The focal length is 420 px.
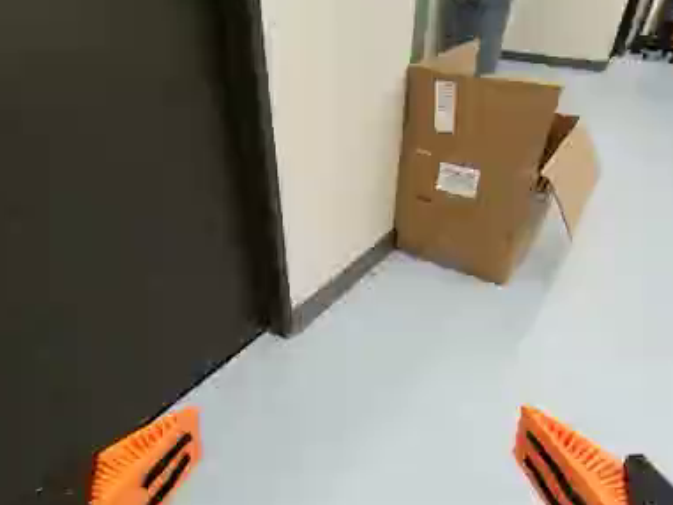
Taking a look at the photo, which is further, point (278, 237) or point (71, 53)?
point (278, 237)

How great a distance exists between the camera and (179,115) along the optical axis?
91.1cm

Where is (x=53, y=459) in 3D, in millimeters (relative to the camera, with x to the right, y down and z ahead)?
(-579, 423, 807)

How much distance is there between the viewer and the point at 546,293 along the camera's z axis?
4.795ft

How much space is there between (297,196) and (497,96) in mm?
676

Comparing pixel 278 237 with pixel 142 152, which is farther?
pixel 278 237

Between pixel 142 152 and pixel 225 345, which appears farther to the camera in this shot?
pixel 225 345

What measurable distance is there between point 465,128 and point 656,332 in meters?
0.901

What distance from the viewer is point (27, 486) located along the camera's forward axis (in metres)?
0.764

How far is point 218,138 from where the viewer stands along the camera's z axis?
39.72 inches

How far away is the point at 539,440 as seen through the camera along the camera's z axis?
14.9 cm

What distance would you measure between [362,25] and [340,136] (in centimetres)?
27.3

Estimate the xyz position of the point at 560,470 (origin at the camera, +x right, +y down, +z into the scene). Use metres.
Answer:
(0.078, 0.076, 0.133)

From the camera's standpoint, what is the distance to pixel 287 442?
3.087ft

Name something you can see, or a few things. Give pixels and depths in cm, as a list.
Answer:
- plain white wall (332, 76): 115.2 cm

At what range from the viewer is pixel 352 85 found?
1229 mm

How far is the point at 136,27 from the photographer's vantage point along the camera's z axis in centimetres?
81.0

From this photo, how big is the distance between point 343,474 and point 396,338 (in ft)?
1.582
